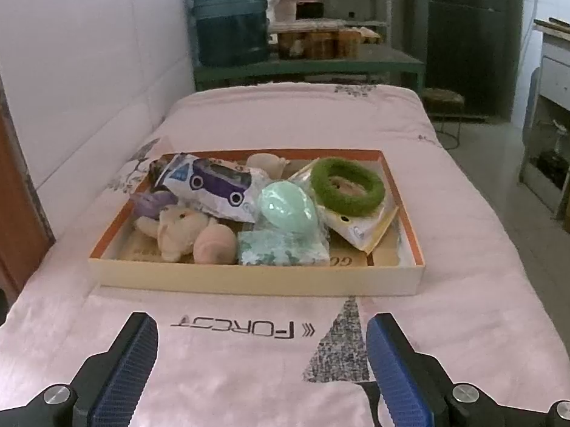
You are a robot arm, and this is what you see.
- If this photo were mirrored left to right, would the pale plush rabbit end up on the left half?
- no
- Explaining to a person looking back at the camera: is the speckled green pouch on their left or right relative to the pale plush rabbit?
- left
